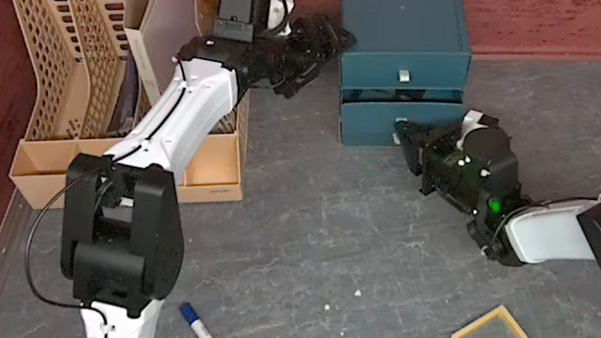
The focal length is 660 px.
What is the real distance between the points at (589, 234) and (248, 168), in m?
0.618
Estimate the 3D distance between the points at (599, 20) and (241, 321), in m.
0.818
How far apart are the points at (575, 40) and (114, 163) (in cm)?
93.8
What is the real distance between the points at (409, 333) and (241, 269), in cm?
25.9
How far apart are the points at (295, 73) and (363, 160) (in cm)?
26.4
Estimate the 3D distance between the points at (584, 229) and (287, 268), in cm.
48.9
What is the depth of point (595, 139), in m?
1.124
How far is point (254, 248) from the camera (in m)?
0.986
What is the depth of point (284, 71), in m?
0.863
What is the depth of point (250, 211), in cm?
103.2
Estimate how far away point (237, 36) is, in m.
0.787
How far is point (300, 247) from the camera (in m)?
0.989
